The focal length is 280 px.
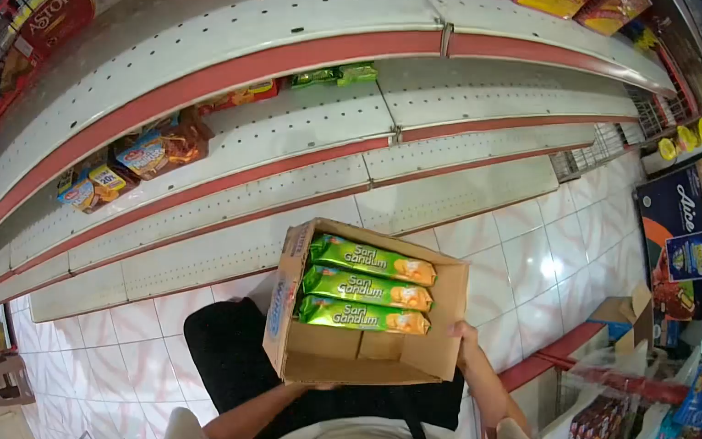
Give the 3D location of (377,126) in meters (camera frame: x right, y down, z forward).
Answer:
(0.038, -0.130, 0.379)

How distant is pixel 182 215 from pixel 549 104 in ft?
2.687

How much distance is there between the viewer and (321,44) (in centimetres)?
17.9

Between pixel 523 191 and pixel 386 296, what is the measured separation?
0.878 m

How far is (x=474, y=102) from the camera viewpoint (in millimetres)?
402

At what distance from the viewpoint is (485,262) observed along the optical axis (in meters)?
1.053

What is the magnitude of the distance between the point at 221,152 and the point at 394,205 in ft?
2.045

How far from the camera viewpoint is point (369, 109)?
1.262ft

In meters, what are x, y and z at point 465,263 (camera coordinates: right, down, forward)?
(0.175, 0.065, 0.403)

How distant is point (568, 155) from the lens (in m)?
1.140

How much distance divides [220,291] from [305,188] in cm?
61.7

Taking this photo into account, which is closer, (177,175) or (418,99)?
(177,175)

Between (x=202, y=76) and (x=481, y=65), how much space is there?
17.75 inches

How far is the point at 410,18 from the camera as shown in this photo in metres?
0.183

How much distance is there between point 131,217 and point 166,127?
18.8cm

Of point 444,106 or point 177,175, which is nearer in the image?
point 177,175

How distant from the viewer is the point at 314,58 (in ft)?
0.616

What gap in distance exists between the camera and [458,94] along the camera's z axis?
1.319ft

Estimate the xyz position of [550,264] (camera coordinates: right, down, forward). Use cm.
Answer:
(97.7, 20.6, 111.2)

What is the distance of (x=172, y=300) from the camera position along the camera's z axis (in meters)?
0.917
